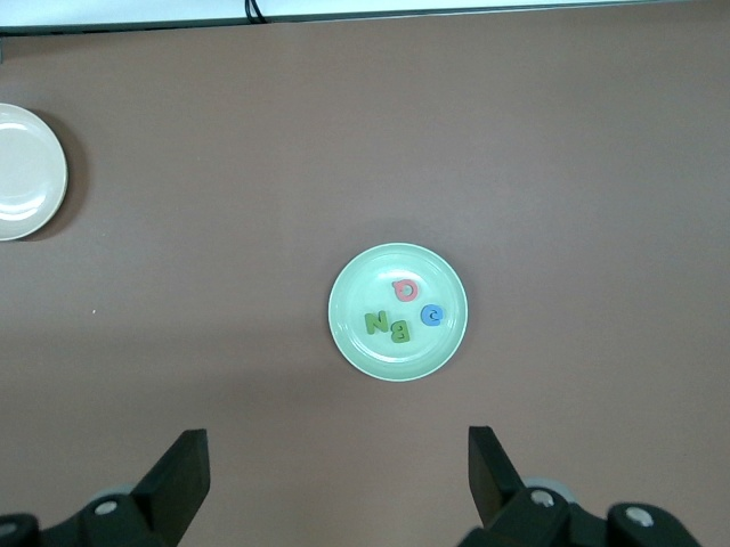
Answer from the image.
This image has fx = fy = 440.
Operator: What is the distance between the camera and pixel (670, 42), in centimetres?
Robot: I'd estimate 63.4 cm.
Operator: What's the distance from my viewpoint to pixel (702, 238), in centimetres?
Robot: 63.9 cm from the camera.
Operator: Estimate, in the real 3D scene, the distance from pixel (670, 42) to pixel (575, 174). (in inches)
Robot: They're about 9.2 in apart.
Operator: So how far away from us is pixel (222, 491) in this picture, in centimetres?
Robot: It's 66.4 cm away.
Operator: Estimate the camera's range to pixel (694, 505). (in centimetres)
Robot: Somewhere near 64.8 cm.
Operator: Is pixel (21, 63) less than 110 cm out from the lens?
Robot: yes
